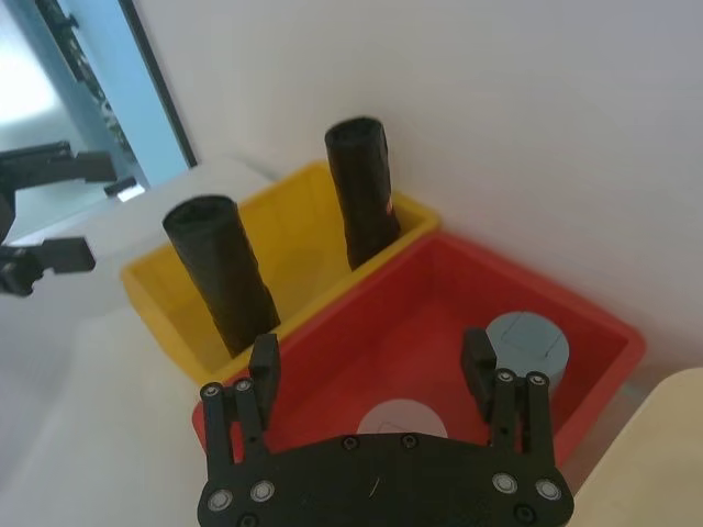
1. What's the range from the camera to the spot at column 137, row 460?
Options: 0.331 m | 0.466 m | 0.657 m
0.331 m
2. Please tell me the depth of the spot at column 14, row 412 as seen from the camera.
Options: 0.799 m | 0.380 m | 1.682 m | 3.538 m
0.380 m
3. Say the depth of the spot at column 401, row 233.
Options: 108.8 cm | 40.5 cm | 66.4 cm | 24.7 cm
40.5 cm
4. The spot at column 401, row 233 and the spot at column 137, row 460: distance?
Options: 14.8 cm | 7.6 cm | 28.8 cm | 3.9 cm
28.8 cm
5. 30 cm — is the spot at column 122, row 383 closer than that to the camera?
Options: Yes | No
No
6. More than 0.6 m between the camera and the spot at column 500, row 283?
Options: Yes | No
No
